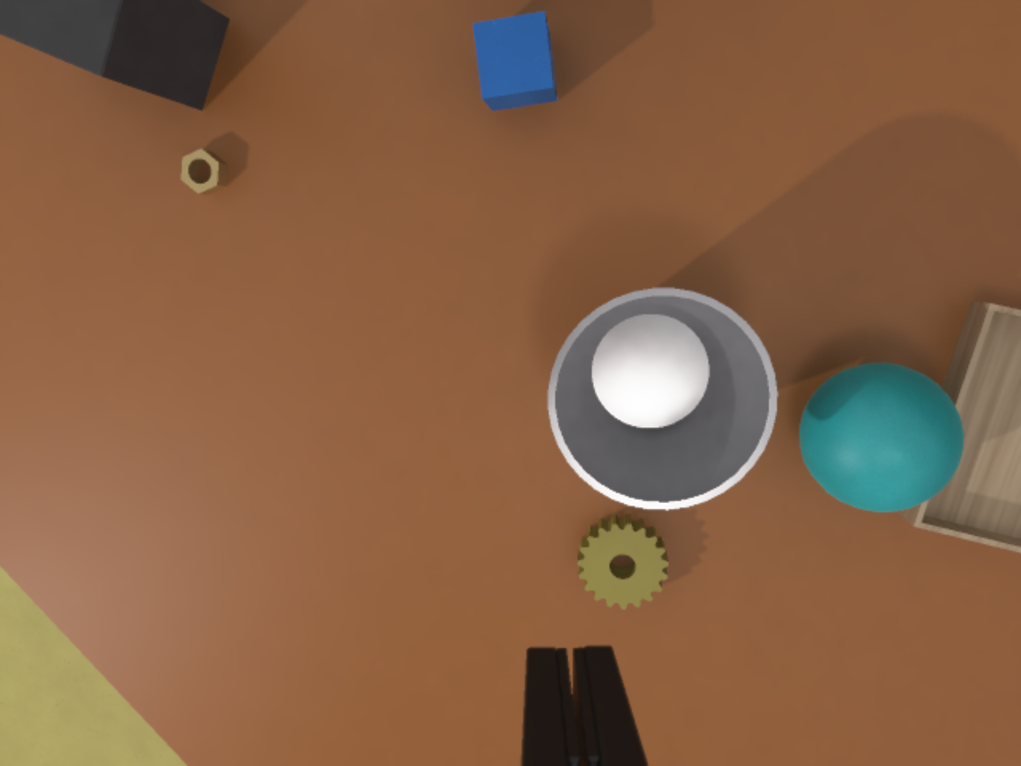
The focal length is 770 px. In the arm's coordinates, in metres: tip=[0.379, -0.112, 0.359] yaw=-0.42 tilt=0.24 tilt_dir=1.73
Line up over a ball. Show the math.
Ball: at (881, 438)
Spot straight below the gripper: (593, 386)
Gap right in the image ~ 0.118 m
Gap up in the image ~ -0.012 m
Image right, in the arm's axes = (cos(yaw), sin(yaw)) = (cos(-0.42), sin(-0.42)) = (0.913, -0.408)
Image up, in the arm's axes = (-sin(yaw), cos(yaw)) = (0.408, 0.913)
Move = gap right * image right + gap up * image up = 0.118 * (0.913, -0.408) + (-0.012) * (0.408, 0.913) = (0.103, -0.059) m
Goal = tip + move = (0.379, -0.112) + (0.103, -0.059) = (0.482, -0.171) m
Length of the move = sqrt(0.103**2 + (-0.059)**2) = 0.119 m
Lined up before moving (within 0.02 m)? 0.119 >= 0.02, so no
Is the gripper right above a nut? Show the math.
Nut: at (193, 171)
Spot straight below the gripper: (593, 386)
Gap right in the image ~ -0.201 m
Gap up in the image ~ 0.113 m
Image right, in the arm's axes = (cos(yaw), sin(yaw)) = (cos(-0.42), sin(-0.42)) = (0.913, -0.408)
Image up, in the arm's axes = (-sin(yaw), cos(yaw)) = (0.408, 0.913)
Move = gap right * image right + gap up * image up = -0.201 * (0.913, -0.408) + 0.113 * (0.408, 0.913) = (-0.137, 0.185) m
Goal = tip + move = (0.379, -0.112) + (-0.137, 0.185) = (0.242, 0.073) m
Length of the move = sqrt((-0.137)**2 + 0.185**2) = 0.230 m
Lined up (within 0.02 m)? 0.230 >= 0.02, so no
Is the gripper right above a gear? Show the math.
Gear: at (626, 578)
Spot straight below the gripper: (593, 386)
Gap right in the image ~ 0.016 m
Gap up in the image ~ -0.098 m
Image right, in the arm's axes = (cos(yaw), sin(yaw)) = (cos(-0.42), sin(-0.42)) = (0.913, -0.408)
Image up, in the arm's axes = (-sin(yaw), cos(yaw)) = (0.408, 0.913)
Move = gap right * image right + gap up * image up = 0.016 * (0.913, -0.408) + (-0.098) * (0.408, 0.913) = (-0.025, -0.096) m
Goal = tip + move = (0.379, -0.112) + (-0.025, -0.096) = (0.354, -0.208) m
Length of the move = sqrt((-0.025)**2 + (-0.096)**2) = 0.099 m
Lined up (within 0.02 m)? 0.099 >= 0.02, so no
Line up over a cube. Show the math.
Cube: at (516, 61)
Spot straight below the gripper: (593, 386)
Gap right in the image ~ -0.032 m
Gap up in the image ~ 0.151 m
Image right, in the arm's axes = (cos(yaw), sin(yaw)) = (cos(-0.42), sin(-0.42)) = (0.913, -0.408)
Image up, in the arm's axes = (-sin(yaw), cos(yaw)) = (0.408, 0.913)
Move = gap right * image right + gap up * image up = -0.032 * (0.913, -0.408) + 0.151 * (0.408, 0.913) = (0.032, 0.151) m
Goal = tip + move = (0.379, -0.112) + (0.032, 0.151) = (0.411, 0.039) m
Length of the move = sqrt(0.032**2 + 0.151**2) = 0.154 m
Lined up before moving (within 0.02 m)? 0.154 >= 0.02, so no
